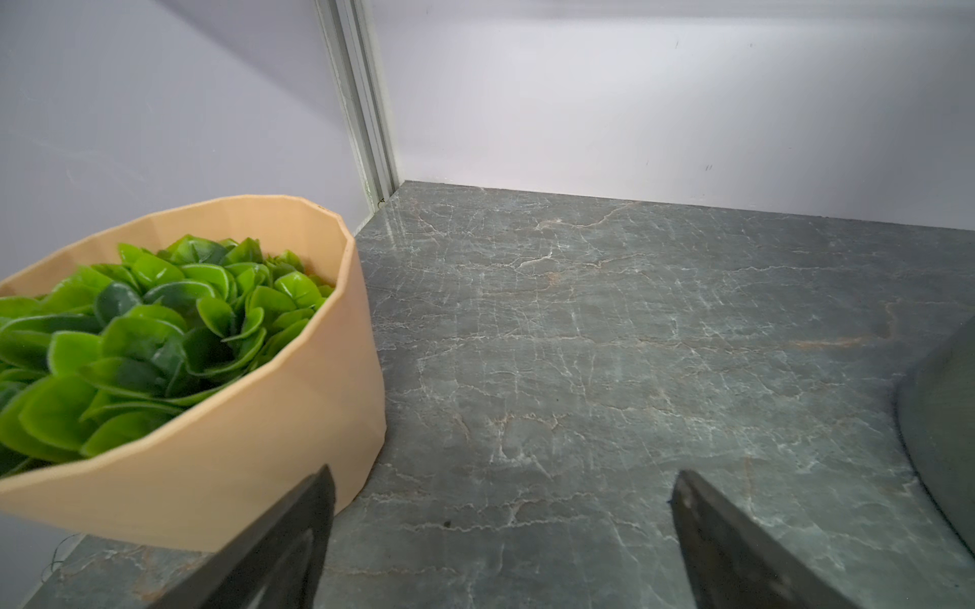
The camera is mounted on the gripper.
[INFO] forward gap from the gripper tips along the tool axis to the tan plant pot located at (181, 487): 0.006 meters
[INFO] the tan plant pot located at (181, 487) L-R distance from jaws: left by 0.091 meters
